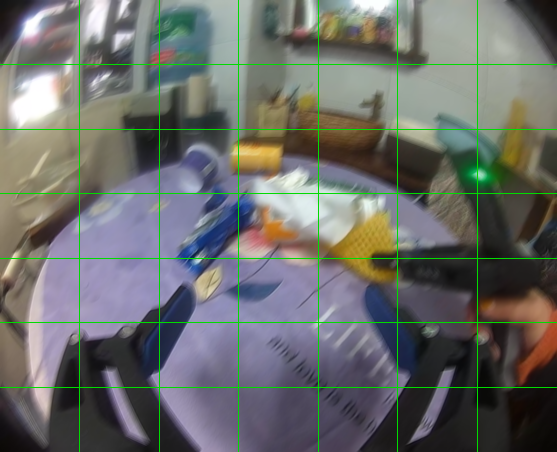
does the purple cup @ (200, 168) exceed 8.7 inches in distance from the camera Yes
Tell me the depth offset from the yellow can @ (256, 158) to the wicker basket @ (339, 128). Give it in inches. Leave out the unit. 9.5
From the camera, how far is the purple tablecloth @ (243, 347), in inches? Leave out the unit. 6.5
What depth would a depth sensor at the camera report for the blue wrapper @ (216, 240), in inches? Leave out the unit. 9.9
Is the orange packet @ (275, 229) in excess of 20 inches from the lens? No
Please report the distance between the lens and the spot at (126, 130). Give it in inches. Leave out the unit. 29.4
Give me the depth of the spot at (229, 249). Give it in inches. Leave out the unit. 10.7
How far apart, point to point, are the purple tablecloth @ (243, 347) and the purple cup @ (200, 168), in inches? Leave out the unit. 12.4
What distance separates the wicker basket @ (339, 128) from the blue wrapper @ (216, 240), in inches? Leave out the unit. 25.5
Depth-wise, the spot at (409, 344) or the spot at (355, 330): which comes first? spot at (409, 344)
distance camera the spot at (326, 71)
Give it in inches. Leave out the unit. 36.1
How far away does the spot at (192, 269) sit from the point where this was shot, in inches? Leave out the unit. 9.0
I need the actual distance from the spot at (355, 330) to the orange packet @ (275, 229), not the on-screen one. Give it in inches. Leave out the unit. 5.9
